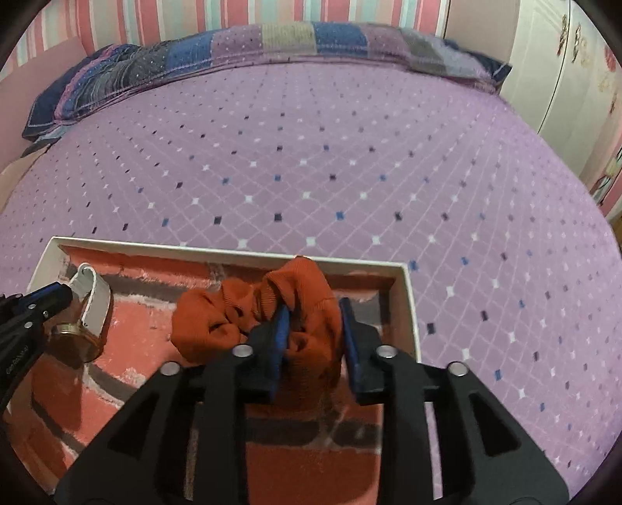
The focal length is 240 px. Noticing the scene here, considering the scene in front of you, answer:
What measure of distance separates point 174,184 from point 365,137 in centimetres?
23.6

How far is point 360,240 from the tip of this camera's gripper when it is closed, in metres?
0.084

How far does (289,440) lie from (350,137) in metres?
0.309

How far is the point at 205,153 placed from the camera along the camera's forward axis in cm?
25.4

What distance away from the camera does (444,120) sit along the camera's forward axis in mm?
350

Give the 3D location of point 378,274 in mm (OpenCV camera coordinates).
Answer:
(43, 17, 145)

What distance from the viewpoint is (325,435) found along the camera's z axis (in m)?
0.107

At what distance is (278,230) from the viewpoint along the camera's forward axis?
19.3cm

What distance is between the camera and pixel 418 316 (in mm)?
153

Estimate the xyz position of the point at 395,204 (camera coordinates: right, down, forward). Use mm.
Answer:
(80, -40, 213)

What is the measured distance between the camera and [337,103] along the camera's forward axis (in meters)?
0.349

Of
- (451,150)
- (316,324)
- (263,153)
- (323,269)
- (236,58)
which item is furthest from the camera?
(236,58)

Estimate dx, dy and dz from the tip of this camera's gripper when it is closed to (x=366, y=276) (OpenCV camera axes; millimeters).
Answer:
(34, -18, 18)

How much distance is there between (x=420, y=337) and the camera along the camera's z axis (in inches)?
5.69

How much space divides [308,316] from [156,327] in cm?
11.5

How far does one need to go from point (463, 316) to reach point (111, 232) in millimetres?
330

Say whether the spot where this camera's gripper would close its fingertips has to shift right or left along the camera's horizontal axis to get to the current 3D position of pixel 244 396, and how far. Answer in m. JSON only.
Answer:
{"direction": "left", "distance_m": 0.022}

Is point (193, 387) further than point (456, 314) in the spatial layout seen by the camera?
No

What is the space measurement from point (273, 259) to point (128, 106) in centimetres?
73.1

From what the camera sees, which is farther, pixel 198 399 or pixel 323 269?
pixel 323 269

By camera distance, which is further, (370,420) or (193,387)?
(370,420)

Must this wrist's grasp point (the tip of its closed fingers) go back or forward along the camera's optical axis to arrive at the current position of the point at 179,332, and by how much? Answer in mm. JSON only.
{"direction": "back", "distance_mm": 29}

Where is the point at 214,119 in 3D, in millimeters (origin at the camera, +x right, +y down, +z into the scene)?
(-148, -200, 314)

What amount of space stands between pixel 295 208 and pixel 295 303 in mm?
112

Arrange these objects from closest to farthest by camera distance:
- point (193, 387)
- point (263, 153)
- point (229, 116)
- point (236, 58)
point (193, 387)
point (263, 153)
point (229, 116)
point (236, 58)

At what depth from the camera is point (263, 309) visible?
11.1 cm

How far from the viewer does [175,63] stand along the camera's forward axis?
0.510 m
